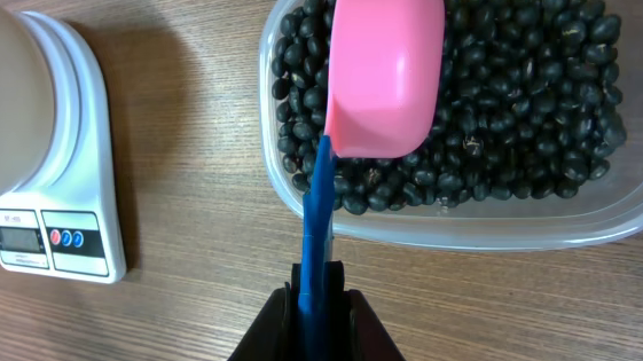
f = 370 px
Given the spot at (211,279) and the beans near (530,115), the farther one from the lens is the spot at (211,279).
The distance from the camera to the pink scoop near (383,59) is 5 inches.
From the lens, the spot at (612,67) is about 6 inches away.
In camera coordinates, the spot at (227,170) has a depth of 10 inches.
In this image, the depth of the spot at (433,173) is roughly 7 inches.
